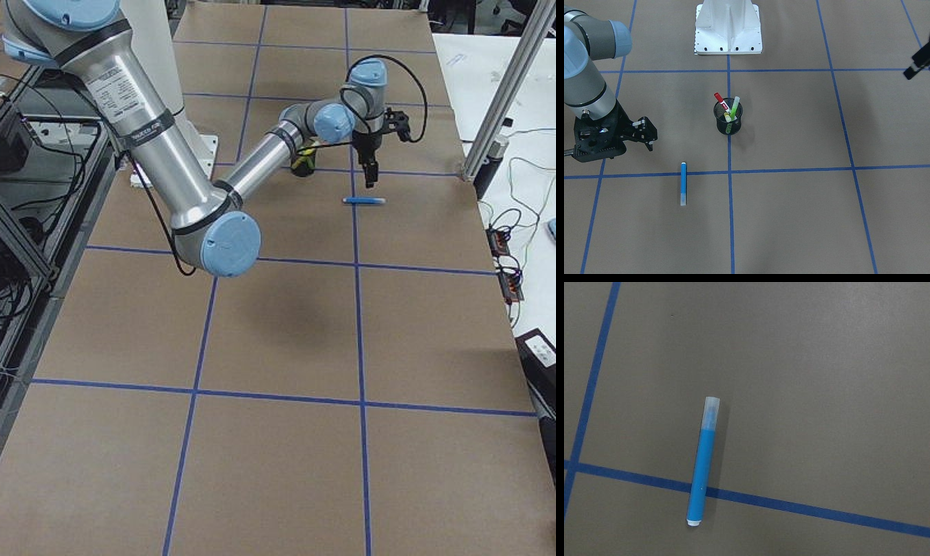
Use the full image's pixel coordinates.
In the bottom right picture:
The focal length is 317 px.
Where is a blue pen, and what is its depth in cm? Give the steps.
Pixel: (702, 461)
Edge pixels: (692, 526), (713, 397)
Size in pixels = sqrt((713 - 692)^2 + (526 - 397)^2) = 131 px
Physical size: about 13.4 cm
Distance from the camera = focal length * physical size / size in pixels = 317 * 13.4 / 131 = 32.4 cm
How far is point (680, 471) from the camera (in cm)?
34.1
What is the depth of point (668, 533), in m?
0.33
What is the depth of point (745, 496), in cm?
33.4
